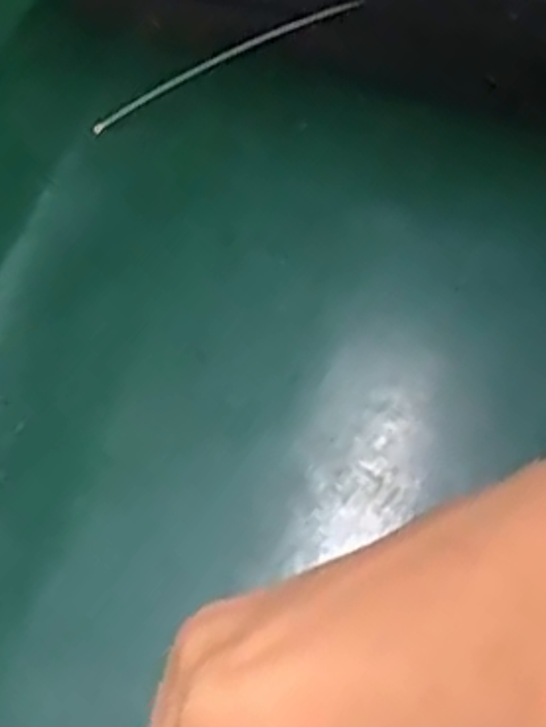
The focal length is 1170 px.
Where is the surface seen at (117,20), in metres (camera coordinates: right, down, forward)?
(-0.063, -0.137, 0.455)

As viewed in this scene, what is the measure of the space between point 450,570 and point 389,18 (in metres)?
0.241

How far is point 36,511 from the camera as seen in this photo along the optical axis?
349mm

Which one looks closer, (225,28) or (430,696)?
(430,696)

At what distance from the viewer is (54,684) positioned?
0.321 m

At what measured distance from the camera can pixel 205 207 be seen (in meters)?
0.427

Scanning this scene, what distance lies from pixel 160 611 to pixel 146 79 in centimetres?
22.4

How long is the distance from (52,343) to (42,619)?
93 millimetres

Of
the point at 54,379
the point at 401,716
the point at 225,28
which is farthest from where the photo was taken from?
the point at 225,28

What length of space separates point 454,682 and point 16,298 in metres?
0.212

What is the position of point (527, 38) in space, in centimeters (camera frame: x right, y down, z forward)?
(9.1, -11.6, 40.9)

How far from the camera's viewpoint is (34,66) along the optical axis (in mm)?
461

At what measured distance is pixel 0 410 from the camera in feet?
1.201

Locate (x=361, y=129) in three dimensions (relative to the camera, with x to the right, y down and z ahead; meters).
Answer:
(0.035, -0.091, 0.449)

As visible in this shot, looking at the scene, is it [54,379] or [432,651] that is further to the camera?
[54,379]

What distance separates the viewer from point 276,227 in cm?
42.3

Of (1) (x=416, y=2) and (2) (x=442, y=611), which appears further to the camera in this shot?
(1) (x=416, y=2)

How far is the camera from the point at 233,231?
1.386 feet

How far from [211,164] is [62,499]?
14.8 cm

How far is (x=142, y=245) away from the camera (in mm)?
411

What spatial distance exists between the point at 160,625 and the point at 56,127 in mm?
221

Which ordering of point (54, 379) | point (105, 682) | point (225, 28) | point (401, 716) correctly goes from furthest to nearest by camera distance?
1. point (225, 28)
2. point (54, 379)
3. point (105, 682)
4. point (401, 716)

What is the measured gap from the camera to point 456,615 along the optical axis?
24.5cm
